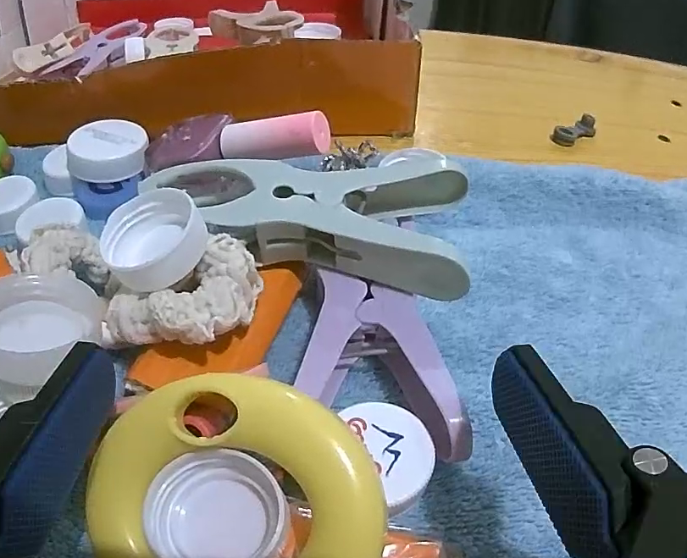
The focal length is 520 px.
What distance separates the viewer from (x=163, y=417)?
4.32 inches

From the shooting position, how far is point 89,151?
0.204 meters

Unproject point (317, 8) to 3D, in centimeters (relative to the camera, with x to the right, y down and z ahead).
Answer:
(-1.9, -22.6, 39.6)

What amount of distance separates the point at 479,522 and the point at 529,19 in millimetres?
731

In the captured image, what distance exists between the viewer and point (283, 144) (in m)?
0.190

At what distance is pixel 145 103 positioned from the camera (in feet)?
0.763

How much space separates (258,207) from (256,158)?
1.76 inches

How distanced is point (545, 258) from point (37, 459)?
18.6 cm

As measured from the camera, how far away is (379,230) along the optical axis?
153 millimetres

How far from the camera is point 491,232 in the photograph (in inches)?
8.26

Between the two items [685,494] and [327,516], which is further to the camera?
[327,516]

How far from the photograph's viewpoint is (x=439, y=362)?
14.1 cm

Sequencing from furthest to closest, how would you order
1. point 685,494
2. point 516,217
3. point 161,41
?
point 161,41 > point 516,217 > point 685,494

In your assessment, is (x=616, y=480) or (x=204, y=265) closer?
(x=616, y=480)

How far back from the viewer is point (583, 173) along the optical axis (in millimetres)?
224

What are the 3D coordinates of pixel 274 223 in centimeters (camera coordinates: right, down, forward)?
(-2.1, -1.7, 15.6)

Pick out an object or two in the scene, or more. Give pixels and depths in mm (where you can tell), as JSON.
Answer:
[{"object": "cluttered side table", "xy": [685, 6], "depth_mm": 550}, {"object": "wooden table", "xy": [643, 107], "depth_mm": 328}, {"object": "cream scrunchie", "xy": [185, 302], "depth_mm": 136}, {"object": "yellow ring toy", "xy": [135, 480]}, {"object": "grey-green clip", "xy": [304, 209], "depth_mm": 160}, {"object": "lilac clip", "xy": [389, 345], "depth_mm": 149}]

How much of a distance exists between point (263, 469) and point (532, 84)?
0.332 metres
